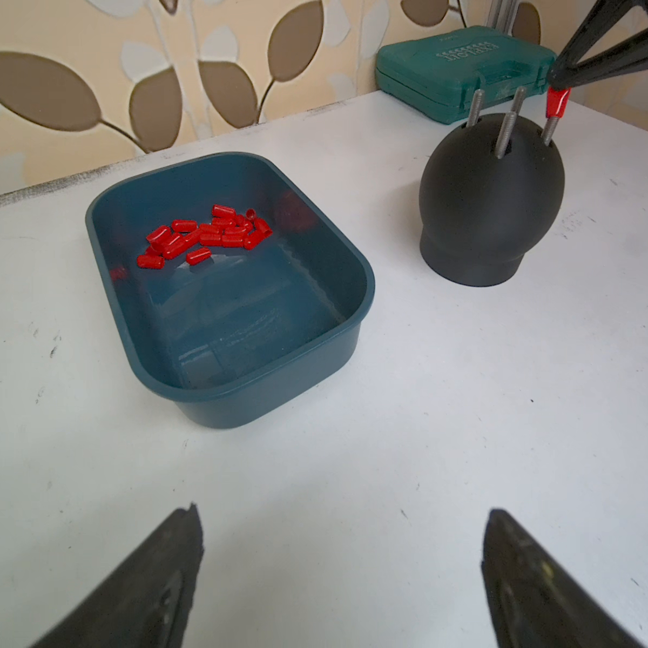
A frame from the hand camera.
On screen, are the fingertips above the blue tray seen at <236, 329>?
no
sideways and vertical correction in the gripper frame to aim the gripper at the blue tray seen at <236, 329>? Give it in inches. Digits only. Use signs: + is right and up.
-3.5, -2.1
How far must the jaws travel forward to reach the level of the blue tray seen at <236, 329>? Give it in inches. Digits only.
8.1
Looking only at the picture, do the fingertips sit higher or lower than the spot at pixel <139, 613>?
higher
